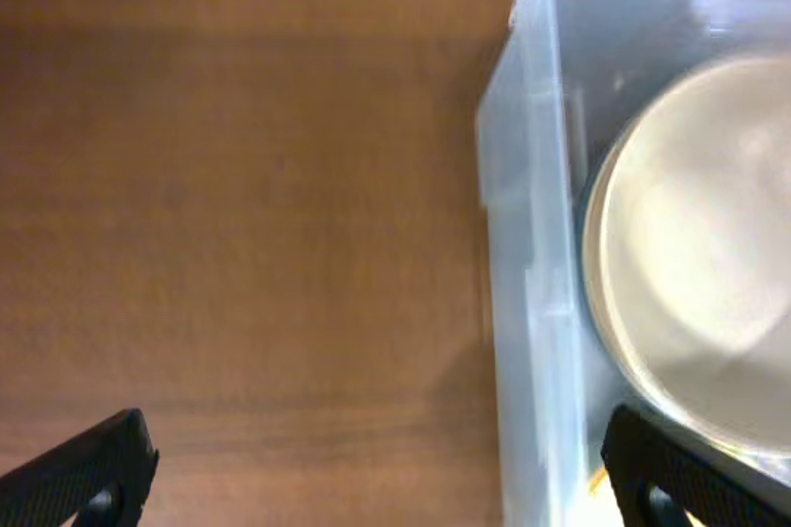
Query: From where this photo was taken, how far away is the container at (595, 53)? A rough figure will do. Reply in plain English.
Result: It's about 0.27 m away.
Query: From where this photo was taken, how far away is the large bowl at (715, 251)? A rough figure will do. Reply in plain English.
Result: It's about 0.29 m away.
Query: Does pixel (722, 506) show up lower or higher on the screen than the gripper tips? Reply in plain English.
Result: In the shot, pixel (722, 506) appears lower than the gripper tips.
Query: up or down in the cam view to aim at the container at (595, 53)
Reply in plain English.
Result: It's up.
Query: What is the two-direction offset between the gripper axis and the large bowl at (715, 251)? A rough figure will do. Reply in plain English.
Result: It's 0.20 m right and 0.05 m down.
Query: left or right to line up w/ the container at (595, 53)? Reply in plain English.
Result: I'd say right.
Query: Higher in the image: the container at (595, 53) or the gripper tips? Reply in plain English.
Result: The container at (595, 53) is higher in the image.
